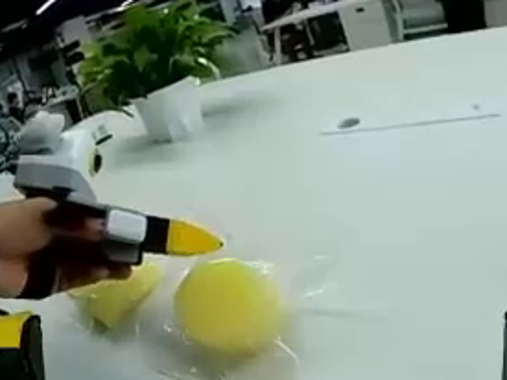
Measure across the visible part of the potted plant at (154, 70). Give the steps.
Physical size: about 27.5 cm
Opposite edges: (128, 104), (202, 12)
Size in pixels = sqrt((202 - 128)^2 + (104 - 12)^2) = 118 px
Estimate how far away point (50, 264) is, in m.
0.278
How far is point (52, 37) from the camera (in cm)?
565.0
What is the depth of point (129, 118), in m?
1.417
